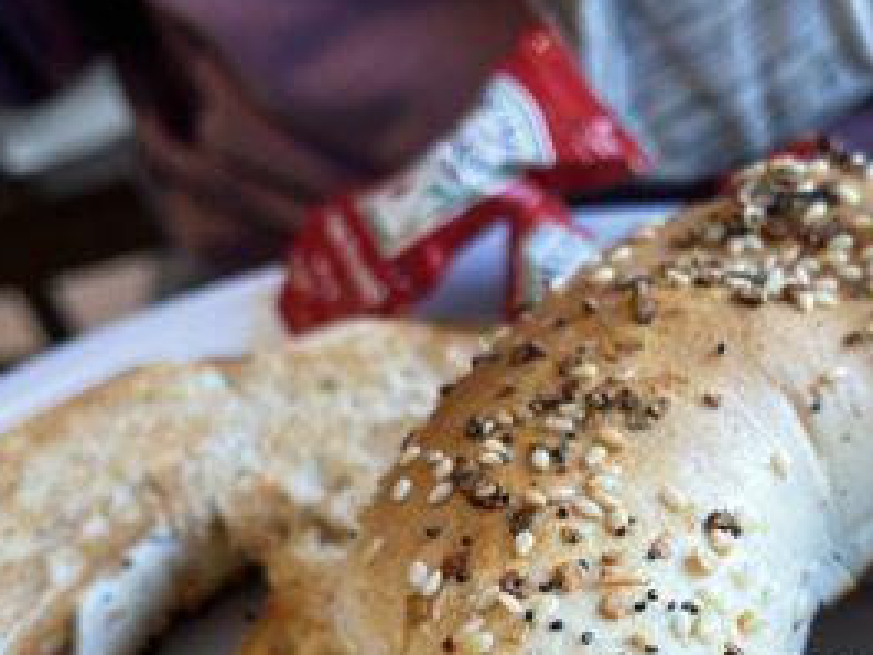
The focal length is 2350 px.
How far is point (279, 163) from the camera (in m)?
0.385
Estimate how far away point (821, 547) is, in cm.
27.4
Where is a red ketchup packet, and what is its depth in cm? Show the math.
Pixel: (467, 196)
Endpoints: (282, 315), (606, 107)
Size in the image = sqrt((606 - 282)**2 + (315 - 107)**2) = 385 px
Physical size ~ 5.5 cm
Distance from the camera = focal length * physical size / size in the image = 2350 * 5.5 / 385 = 33.6 cm
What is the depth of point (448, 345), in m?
0.328
